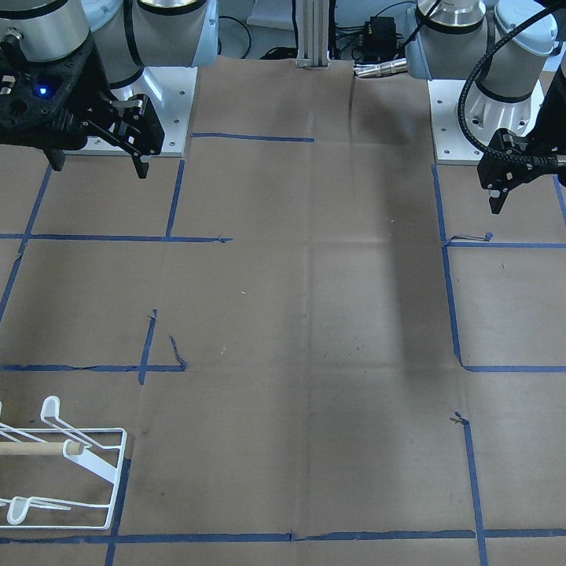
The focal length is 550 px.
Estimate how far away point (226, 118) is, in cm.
110.6
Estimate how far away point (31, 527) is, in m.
0.72
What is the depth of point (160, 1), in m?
0.87
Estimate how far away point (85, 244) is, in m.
0.94
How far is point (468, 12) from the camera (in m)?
0.90
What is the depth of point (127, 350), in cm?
85.7
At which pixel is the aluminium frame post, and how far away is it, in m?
(312, 16), 1.090 m
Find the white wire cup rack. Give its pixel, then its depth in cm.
(50, 492), 74.8 cm
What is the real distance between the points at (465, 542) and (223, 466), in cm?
34.9
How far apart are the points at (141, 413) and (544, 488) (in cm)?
59.3
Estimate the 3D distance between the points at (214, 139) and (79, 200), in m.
0.27
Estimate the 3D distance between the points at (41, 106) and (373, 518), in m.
0.62
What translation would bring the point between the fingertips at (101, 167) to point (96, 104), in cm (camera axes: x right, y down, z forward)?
3.8, -3.8, -9.6
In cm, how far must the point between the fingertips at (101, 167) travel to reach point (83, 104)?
12.7
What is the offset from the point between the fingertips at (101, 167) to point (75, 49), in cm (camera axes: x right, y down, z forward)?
5.0, -6.3, -15.8
